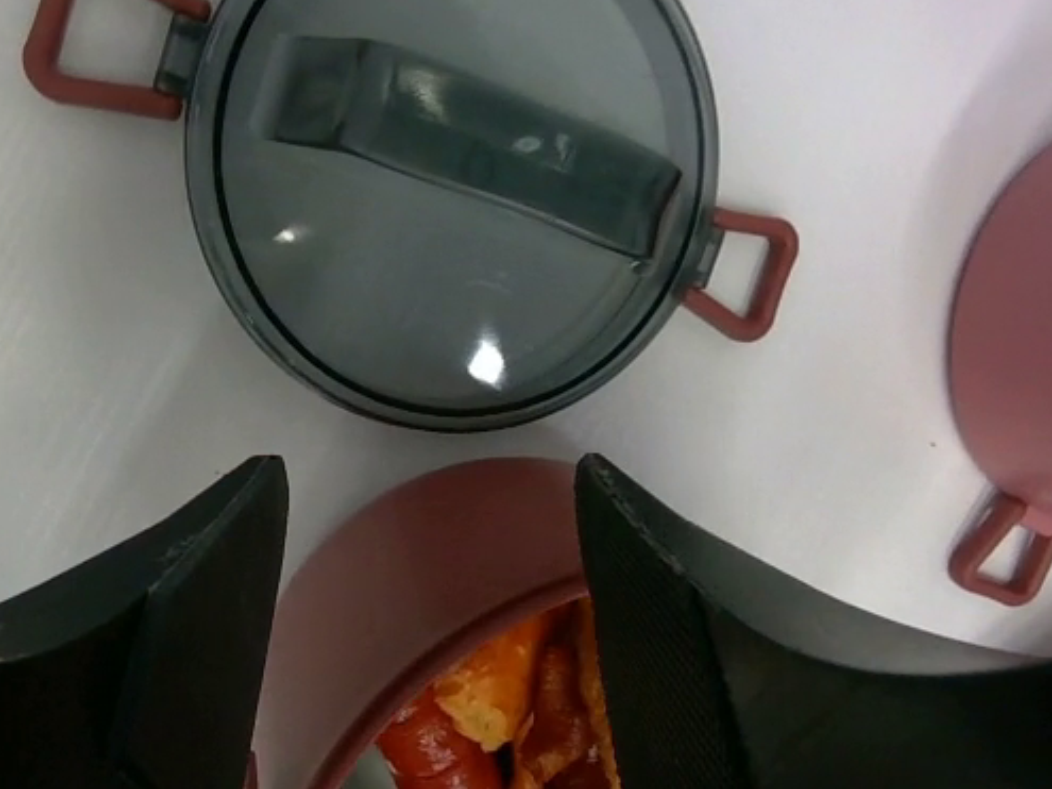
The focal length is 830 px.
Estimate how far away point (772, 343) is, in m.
0.263
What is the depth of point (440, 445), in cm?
23.8
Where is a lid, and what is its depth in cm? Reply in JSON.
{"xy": [453, 118], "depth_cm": 17.6}
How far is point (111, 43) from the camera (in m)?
0.197
